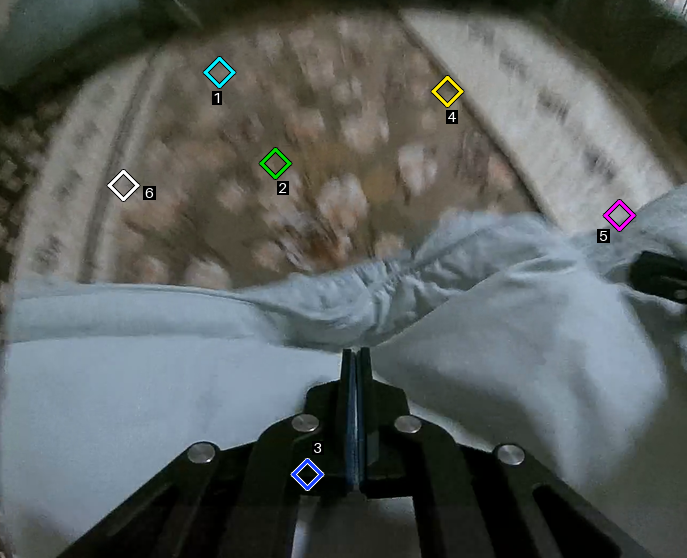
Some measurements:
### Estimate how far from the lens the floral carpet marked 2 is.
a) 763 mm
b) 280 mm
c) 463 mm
b

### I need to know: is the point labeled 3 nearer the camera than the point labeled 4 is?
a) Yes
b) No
a

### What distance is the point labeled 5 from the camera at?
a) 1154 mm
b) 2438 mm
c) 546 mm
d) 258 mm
d

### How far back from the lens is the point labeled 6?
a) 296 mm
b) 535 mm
a

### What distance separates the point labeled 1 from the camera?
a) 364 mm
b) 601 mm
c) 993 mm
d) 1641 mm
a

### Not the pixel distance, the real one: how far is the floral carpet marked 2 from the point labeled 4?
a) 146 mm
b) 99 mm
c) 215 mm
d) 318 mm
c

